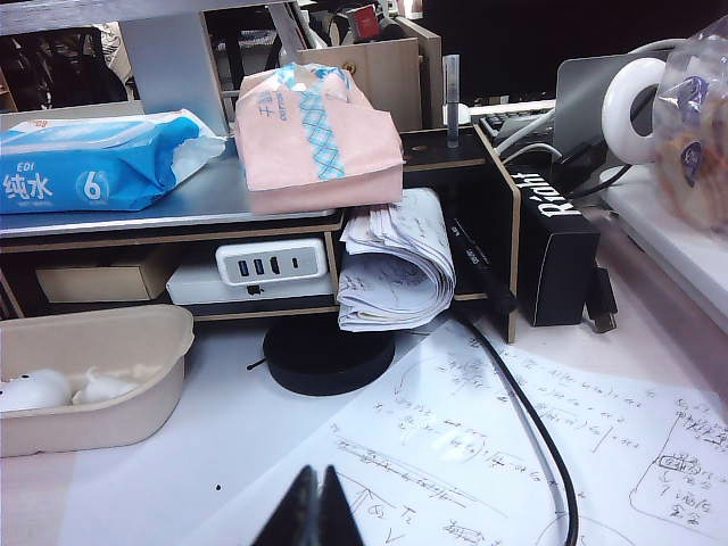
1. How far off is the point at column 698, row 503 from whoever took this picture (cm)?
26.3 cm
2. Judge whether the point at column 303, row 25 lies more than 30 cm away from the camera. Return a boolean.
true
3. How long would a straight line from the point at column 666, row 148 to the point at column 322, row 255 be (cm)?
27.5 cm
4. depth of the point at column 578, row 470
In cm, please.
28.8 cm
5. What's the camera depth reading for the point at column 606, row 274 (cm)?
39.9 cm
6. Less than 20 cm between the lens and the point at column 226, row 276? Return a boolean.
false
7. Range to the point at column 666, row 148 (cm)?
39.8 cm
